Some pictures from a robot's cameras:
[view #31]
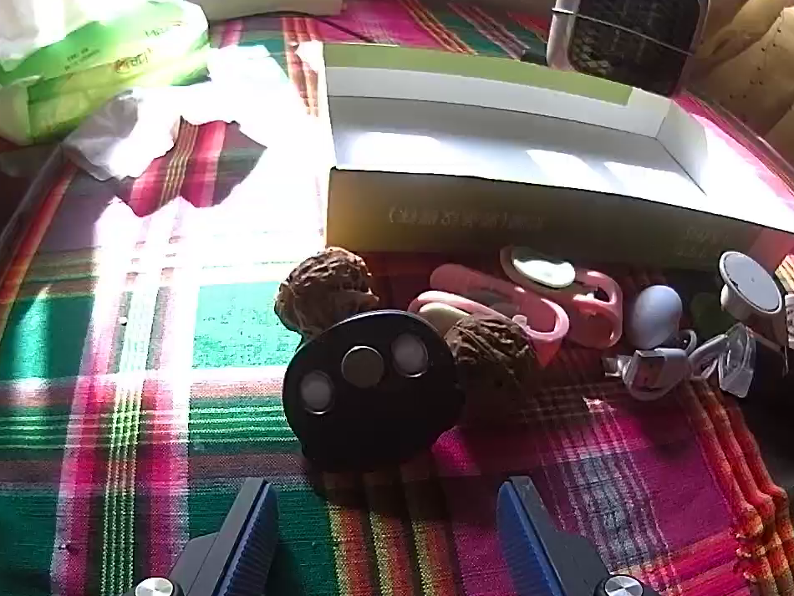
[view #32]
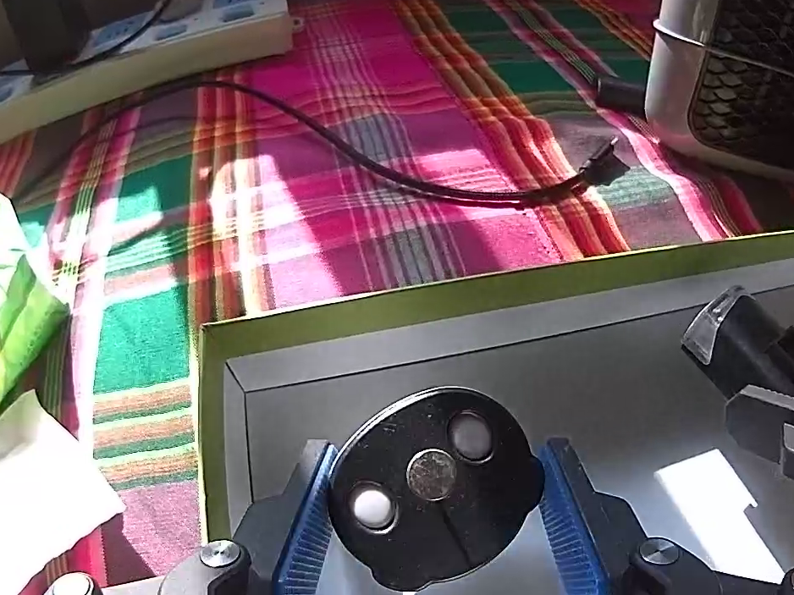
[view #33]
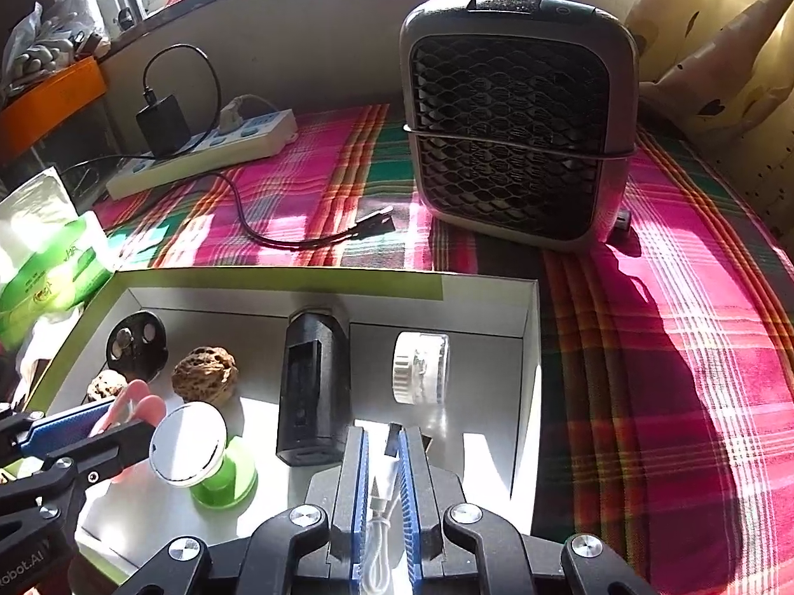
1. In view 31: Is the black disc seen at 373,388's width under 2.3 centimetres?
No.
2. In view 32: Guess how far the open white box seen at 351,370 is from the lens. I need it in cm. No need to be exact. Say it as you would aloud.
Fifteen centimetres.
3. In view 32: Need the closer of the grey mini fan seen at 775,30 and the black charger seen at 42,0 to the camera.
The grey mini fan.
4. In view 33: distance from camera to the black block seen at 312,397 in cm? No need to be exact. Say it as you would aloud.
Fourteen centimetres.
